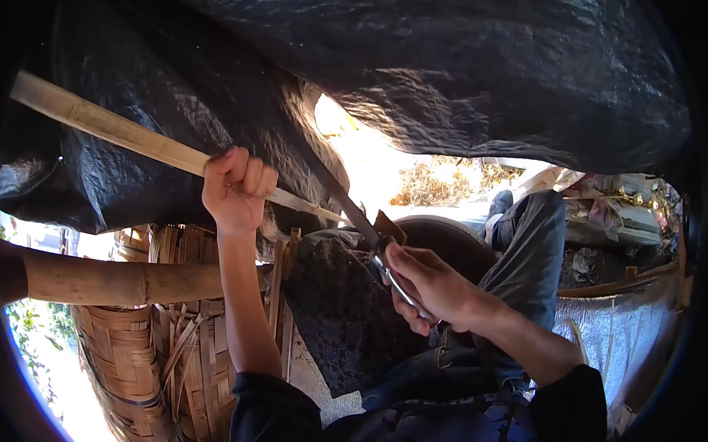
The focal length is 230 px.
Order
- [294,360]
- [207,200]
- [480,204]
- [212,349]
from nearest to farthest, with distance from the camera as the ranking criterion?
[207,200] → [212,349] → [294,360] → [480,204]

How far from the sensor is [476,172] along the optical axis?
1.01 m

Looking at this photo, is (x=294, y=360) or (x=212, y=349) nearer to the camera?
(x=212, y=349)

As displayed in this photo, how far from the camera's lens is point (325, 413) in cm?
51.2

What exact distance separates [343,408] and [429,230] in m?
0.61

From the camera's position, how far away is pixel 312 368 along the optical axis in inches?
22.36

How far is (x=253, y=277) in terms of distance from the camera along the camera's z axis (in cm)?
26.1

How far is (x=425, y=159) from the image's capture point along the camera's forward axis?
108.6cm

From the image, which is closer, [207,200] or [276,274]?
[207,200]

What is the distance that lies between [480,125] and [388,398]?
1.883 ft

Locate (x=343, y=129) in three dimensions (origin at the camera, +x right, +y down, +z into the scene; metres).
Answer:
(-0.063, -0.570, 1.368)

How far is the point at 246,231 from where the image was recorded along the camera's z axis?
0.23m

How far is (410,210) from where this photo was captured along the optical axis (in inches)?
41.27

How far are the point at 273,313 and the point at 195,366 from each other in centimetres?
29.7

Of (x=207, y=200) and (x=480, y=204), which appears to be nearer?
(x=207, y=200)

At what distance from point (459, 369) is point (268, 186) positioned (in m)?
0.37

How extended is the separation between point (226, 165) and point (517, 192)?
1.12 metres

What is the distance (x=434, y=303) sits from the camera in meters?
0.19

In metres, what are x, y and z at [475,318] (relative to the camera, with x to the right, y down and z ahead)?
(0.114, 0.093, 0.181)

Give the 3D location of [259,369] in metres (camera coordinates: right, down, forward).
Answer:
(-0.134, 0.217, 0.262)

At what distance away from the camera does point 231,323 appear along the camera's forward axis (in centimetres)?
24.9

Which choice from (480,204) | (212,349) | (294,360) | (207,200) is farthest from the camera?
(480,204)

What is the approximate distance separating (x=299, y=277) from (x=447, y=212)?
0.74 meters
